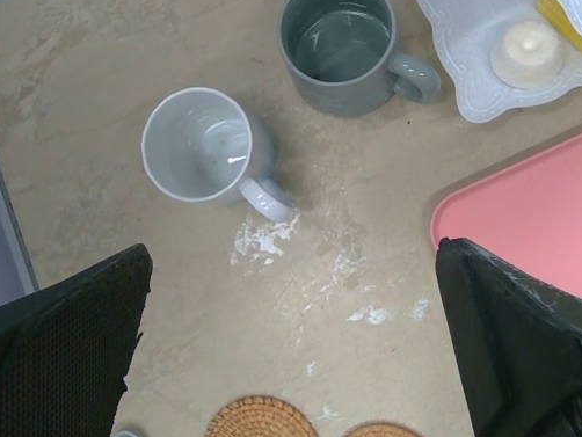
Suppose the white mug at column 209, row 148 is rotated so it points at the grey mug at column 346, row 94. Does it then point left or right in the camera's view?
right
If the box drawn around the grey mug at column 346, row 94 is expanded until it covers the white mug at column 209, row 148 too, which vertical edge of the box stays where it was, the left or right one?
right
